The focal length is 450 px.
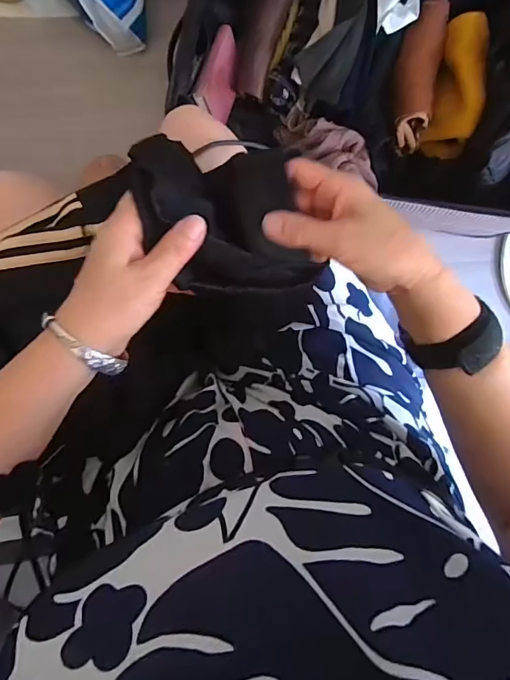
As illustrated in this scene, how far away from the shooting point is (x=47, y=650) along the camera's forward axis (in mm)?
224

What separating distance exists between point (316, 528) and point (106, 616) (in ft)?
0.334

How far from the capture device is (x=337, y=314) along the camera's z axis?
0.422m

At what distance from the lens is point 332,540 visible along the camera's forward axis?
0.221 meters

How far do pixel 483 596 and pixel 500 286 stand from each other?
0.937 meters

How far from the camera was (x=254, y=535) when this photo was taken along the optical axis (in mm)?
233

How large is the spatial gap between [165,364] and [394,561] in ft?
0.886

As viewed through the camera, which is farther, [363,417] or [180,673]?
[363,417]

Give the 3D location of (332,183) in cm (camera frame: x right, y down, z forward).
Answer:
(5.6, -11.6, 30.8)

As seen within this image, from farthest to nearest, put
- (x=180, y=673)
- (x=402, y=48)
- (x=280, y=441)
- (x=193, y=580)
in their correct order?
1. (x=402, y=48)
2. (x=280, y=441)
3. (x=193, y=580)
4. (x=180, y=673)

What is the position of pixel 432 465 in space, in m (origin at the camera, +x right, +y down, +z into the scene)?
(0.149, 0.099, 0.397)

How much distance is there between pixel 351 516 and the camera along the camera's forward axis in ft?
0.758

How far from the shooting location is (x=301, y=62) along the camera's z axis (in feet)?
2.456

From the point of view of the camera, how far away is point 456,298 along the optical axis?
0.993 ft

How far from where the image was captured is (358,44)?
0.703 metres

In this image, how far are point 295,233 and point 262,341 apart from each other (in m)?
0.137

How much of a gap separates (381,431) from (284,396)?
85mm

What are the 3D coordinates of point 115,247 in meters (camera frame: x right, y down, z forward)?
(-0.091, -0.063, 0.286)

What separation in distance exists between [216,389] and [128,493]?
106mm

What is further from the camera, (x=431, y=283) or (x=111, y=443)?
(x=111, y=443)

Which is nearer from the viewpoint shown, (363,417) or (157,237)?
(157,237)

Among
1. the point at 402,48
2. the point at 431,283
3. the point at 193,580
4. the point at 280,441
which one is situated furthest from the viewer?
the point at 402,48

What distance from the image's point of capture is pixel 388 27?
2.293 feet
